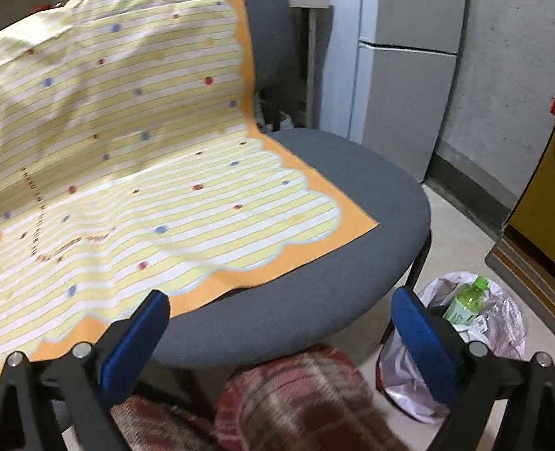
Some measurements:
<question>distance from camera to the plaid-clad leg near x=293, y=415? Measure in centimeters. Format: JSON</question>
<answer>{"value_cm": 20.4}</answer>
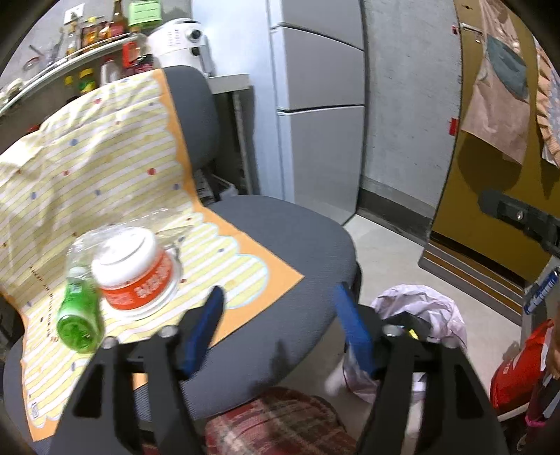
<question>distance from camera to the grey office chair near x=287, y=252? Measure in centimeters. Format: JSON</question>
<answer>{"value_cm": 30.9}</answer>
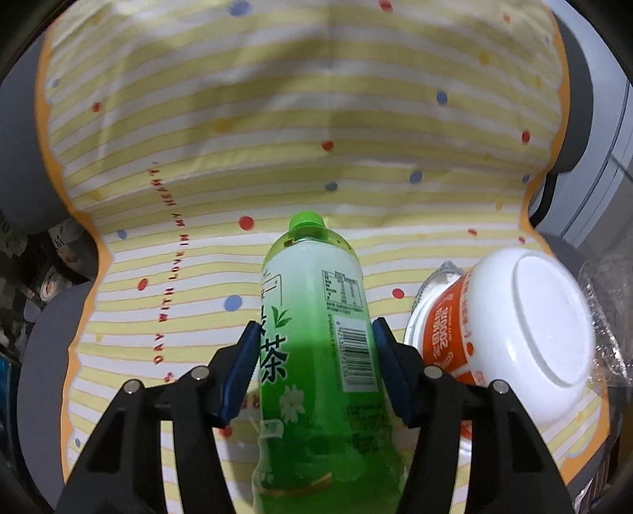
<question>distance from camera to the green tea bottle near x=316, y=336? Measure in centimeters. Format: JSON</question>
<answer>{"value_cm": 10.2}</answer>
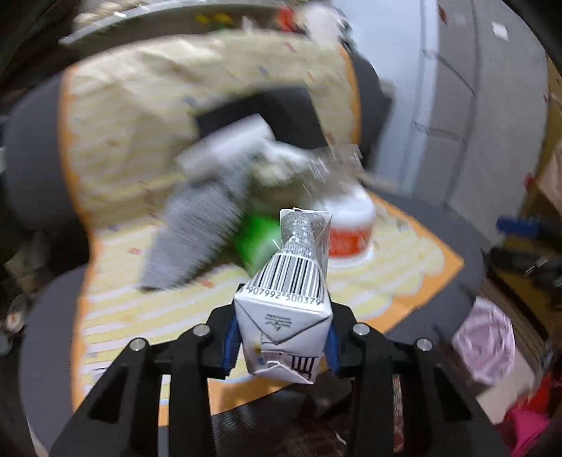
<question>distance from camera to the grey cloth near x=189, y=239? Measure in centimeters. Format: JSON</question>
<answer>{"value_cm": 23.8}</answer>
